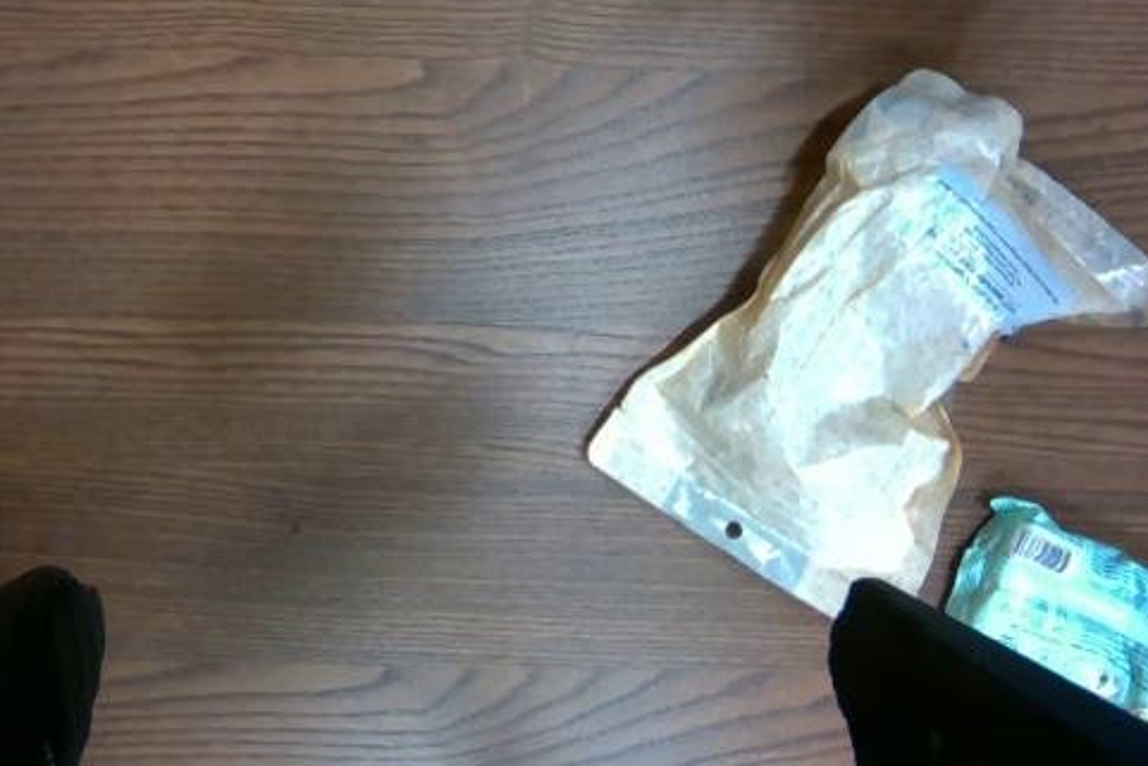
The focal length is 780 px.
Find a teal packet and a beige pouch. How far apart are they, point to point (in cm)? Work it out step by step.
Teal packet: at (1058, 597), depth ≈ 34.8 cm
Beige pouch: at (776, 435), depth ≈ 33.1 cm
Difference across the image ≈ 15.6 cm
Depth difference = 34.8 - 33.1 = 1.7 cm
Straight-line distance = sqrt(difference across the image^2 + depth difference^2) = sqrt(15.6^2 + 1.7^2) = 15.7 cm
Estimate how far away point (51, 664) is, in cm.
8.7
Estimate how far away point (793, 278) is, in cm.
32.5
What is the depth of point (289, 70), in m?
0.359
